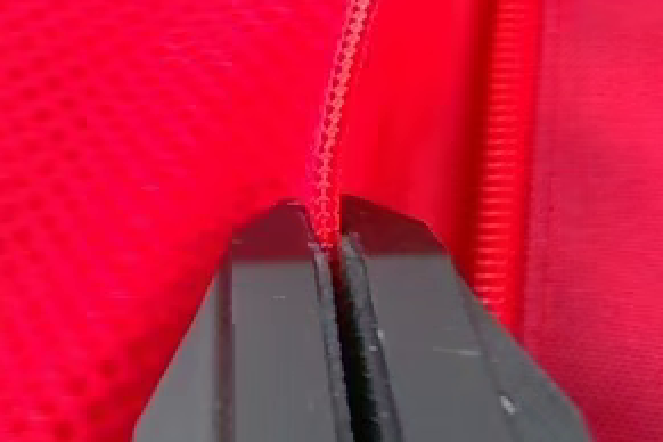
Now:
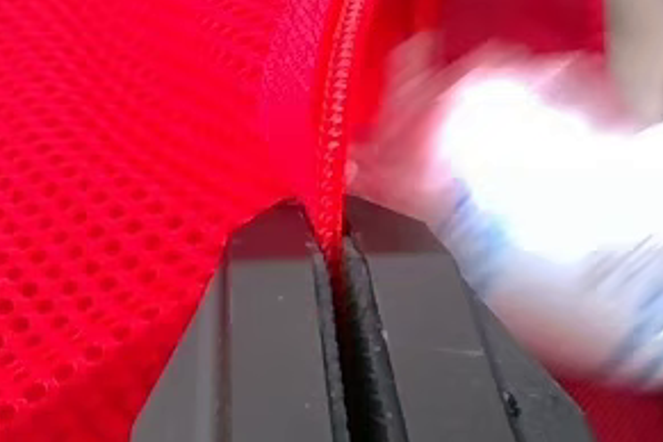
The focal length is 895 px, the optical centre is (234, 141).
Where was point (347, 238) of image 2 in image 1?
on the gripper
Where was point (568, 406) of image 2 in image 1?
on the gripper
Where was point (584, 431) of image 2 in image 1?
on the gripper
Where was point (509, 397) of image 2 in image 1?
on the gripper
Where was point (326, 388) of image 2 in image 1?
on the gripper
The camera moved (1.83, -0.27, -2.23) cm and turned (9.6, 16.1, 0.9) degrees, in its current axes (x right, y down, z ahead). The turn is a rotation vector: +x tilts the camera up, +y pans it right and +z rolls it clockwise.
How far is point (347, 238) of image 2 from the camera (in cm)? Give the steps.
In image 1: it moves with the camera, so can't triangulate
Depth by eye ≈ 8.3 cm
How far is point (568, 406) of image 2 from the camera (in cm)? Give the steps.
In image 1: it moves with the camera, so can't triangulate
Depth by eye ≈ 6.3 cm
